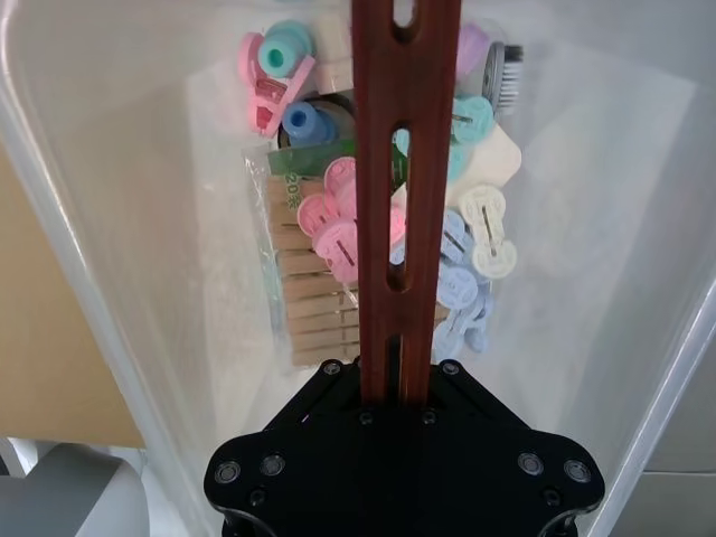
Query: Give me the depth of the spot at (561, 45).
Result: Approx. 253mm.
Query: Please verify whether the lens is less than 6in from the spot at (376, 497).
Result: Yep.
